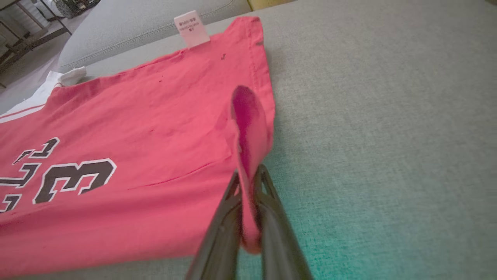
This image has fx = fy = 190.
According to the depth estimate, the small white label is 0.194 m from the camera.
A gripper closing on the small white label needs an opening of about 0.025 m.
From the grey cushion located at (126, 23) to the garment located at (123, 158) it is 0.494 m.
